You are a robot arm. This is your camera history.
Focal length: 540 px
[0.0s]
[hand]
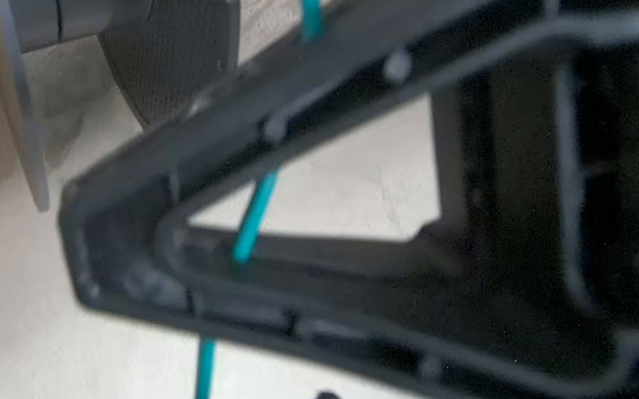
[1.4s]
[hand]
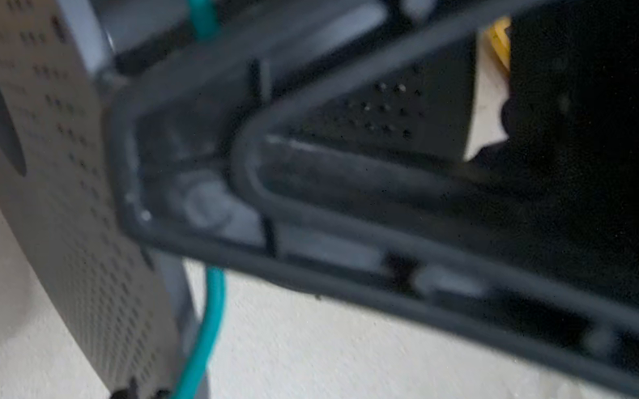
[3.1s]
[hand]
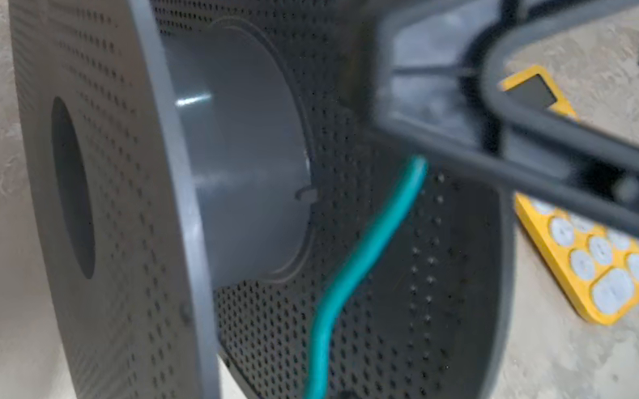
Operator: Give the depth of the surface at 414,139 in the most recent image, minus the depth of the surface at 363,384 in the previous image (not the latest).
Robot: -20.3 cm
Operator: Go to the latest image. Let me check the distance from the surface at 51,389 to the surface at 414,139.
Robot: 22.0 cm
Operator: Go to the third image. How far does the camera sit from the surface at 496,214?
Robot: 11.1 cm
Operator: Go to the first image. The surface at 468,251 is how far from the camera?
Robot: 9.7 cm
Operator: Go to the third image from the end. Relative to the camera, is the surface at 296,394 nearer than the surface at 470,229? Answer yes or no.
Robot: no
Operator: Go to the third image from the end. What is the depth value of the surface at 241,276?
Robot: 7.9 cm
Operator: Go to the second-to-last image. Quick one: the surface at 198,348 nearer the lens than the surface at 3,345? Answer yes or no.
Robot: yes
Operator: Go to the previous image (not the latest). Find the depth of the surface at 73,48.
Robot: 5.9 cm
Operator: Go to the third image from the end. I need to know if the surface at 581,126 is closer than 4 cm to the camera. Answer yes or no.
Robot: no
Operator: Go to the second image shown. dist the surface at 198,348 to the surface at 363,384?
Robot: 20.3 cm
